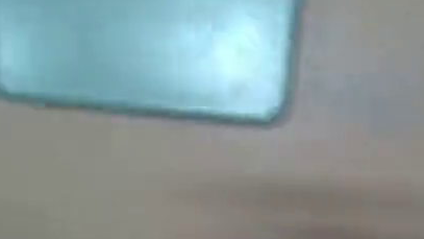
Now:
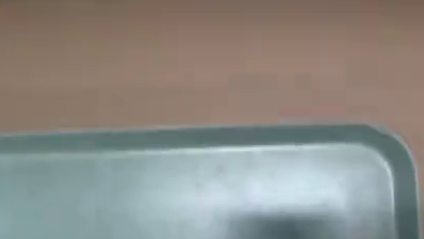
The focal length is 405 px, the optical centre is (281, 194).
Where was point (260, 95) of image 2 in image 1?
out of view
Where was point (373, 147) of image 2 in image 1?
out of view
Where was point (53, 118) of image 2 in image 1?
out of view
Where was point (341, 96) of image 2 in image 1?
out of view
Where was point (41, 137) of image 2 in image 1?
out of view
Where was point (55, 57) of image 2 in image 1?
out of view
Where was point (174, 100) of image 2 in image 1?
out of view
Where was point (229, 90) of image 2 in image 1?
out of view
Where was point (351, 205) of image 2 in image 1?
out of view
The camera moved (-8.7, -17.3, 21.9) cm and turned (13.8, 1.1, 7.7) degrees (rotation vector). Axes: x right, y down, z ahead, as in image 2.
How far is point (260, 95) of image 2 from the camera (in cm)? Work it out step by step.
Same point in image 1: out of view, so can't triangulate
Depth by eye ≈ 24.4 cm
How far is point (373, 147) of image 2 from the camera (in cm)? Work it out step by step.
Same point in image 1: out of view, so can't triangulate
Depth by eye ≈ 24.1 cm
